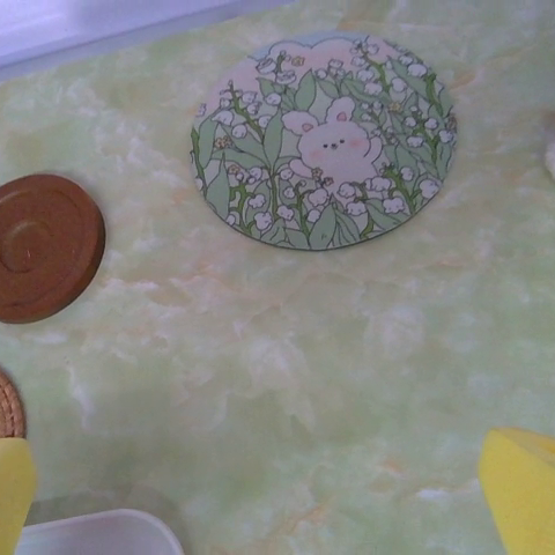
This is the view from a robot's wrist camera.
Input: The brown coaster seen at (29, 248) sits toward which compass direction, east or west, if this photo was taken with the camera level and looking north?
Options: west | east
Output: west
Input: For a person standing where the camera is and facing the same way, which hand, left or right, is nearer to the brown coaster seen at (29, 248)?
Options: right | left
Output: left
